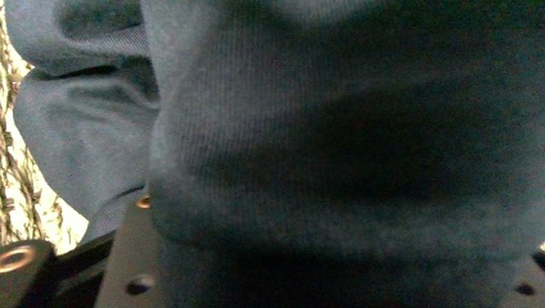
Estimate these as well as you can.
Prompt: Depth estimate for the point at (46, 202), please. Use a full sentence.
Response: In camera coordinates, the point at (46, 202) has a depth of 11 cm.

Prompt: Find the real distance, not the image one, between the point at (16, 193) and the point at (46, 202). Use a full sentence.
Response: Between the point at (16, 193) and the point at (46, 202), the distance is 1 cm.

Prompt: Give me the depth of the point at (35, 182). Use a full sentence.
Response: The point at (35, 182) is at a depth of 11 cm.

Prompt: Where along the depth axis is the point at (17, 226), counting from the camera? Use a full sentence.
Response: The depth at the point at (17, 226) is 11 cm.

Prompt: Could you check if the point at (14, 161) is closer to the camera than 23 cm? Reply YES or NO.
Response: YES

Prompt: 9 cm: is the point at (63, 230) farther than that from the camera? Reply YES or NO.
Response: YES

